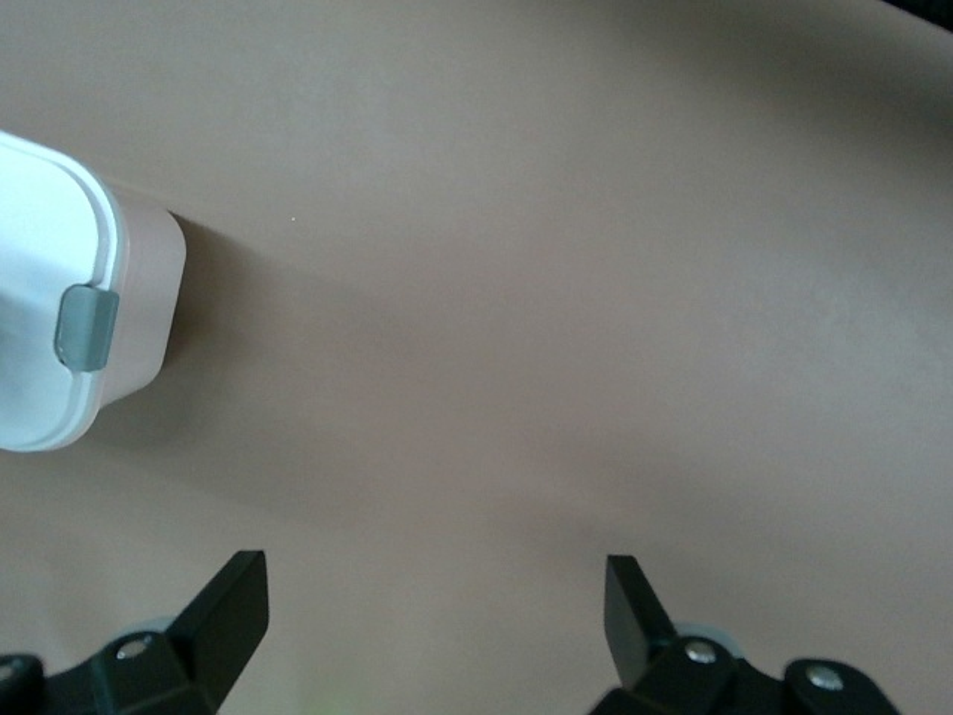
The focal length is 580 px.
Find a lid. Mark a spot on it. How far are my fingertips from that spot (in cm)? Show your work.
Where the fingertips would meet: at (442, 569), depth ≈ 16.4 cm
Lid: at (61, 230), depth ≈ 43.4 cm
Forward = object depth - fingertip depth = 43.4 - 16.4 = 27.0 cm
Right of the fingertips ≈ -30.7 cm
Down from the fingertips ≈ -15.8 cm
Total distance = √(forward² + right² + down²) = √(27.0² + (-30.7)² + (-15.8)²) = 43.8 cm
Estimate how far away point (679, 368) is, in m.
0.567
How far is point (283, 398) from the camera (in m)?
0.595
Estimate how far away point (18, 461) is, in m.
0.623
